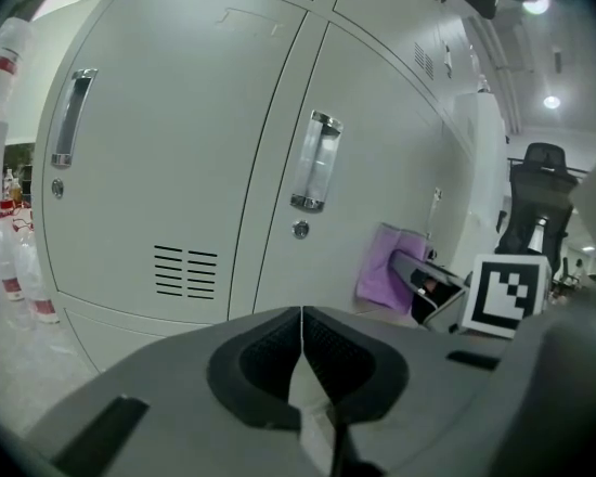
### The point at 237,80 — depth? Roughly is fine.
~4 inches

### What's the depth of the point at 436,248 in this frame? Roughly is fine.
~13 inches

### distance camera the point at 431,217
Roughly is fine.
~11 inches

